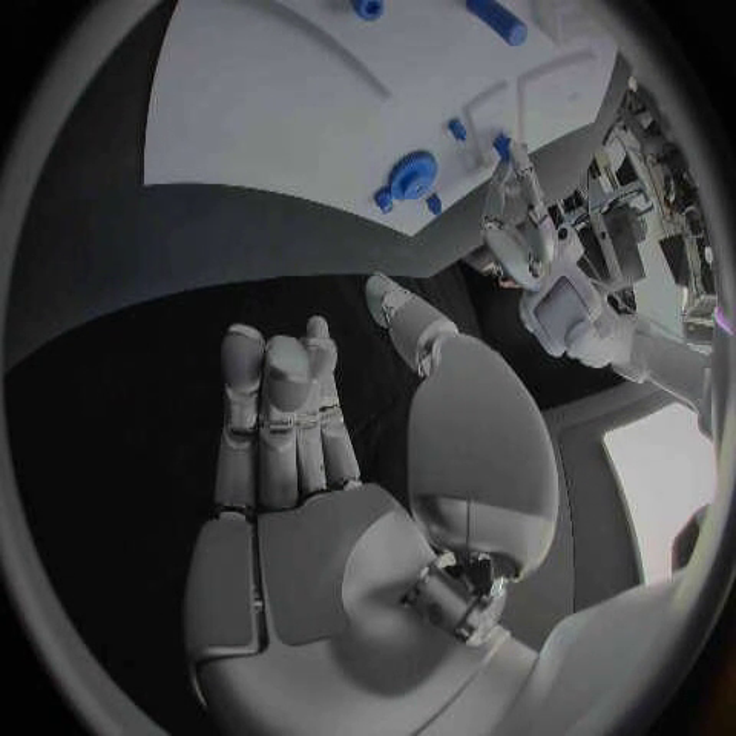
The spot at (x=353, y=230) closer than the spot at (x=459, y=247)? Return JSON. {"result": true}
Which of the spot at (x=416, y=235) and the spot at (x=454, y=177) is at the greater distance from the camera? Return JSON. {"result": "spot at (x=416, y=235)"}
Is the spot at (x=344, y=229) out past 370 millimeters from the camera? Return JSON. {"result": false}
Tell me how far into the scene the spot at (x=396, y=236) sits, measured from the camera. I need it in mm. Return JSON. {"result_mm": 360}
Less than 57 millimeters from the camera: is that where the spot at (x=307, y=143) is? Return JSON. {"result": false}
